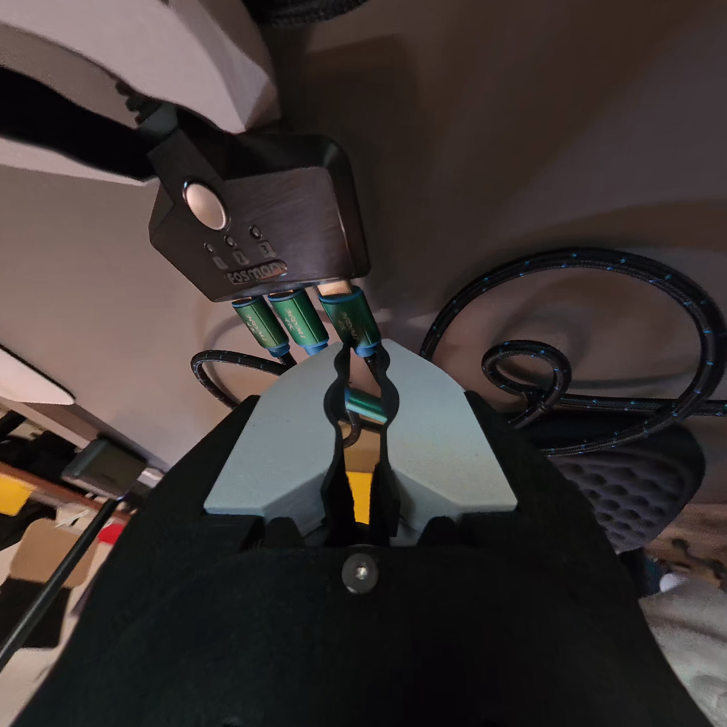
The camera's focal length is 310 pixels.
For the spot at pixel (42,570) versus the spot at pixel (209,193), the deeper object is the spot at pixel (42,570).
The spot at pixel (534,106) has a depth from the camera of 84 millimeters.
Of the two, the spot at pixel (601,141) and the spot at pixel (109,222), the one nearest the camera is the spot at pixel (601,141).
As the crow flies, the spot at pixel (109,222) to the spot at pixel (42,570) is 1981 millimeters.
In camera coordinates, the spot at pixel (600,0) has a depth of 69 millimeters.
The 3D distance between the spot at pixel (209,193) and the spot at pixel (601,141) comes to 114 millimeters.
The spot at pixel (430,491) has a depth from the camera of 66 millimeters.
